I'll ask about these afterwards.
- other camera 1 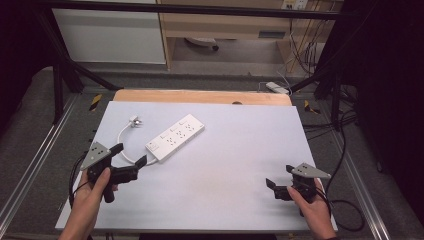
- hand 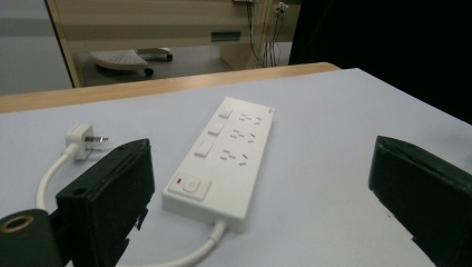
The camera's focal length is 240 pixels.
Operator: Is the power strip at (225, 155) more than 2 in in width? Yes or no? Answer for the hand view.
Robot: Yes.
